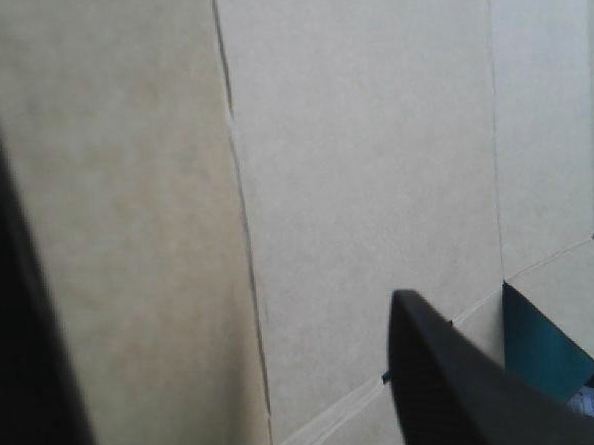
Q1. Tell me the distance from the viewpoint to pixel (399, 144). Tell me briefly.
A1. Pixel (399, 144) lies at roughly 7.9 inches from the camera.

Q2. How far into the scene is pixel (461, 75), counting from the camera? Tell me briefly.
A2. The depth of pixel (461, 75) is 9.2 inches.

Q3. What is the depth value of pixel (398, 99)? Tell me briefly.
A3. The distance from the camera to pixel (398, 99) is 7.8 inches.

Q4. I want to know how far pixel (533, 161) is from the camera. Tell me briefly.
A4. The picture puts pixel (533, 161) at a depth of 12.0 inches.

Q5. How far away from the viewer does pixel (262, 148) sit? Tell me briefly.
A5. Pixel (262, 148) appears at a camera distance of 5.9 inches.

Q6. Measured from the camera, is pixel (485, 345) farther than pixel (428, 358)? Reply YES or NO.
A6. YES

